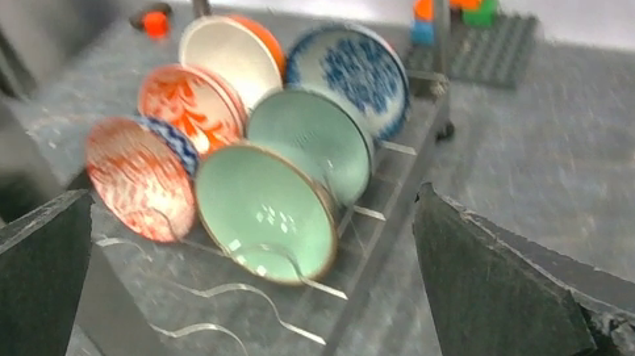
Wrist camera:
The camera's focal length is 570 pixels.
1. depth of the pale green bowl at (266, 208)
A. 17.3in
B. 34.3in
A
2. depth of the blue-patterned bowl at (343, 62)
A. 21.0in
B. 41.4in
A
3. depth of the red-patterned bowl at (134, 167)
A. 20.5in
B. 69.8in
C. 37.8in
A
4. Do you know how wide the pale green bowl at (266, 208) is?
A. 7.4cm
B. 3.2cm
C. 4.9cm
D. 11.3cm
D
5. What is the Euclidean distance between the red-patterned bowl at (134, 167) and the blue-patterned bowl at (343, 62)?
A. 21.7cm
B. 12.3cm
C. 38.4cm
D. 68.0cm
A
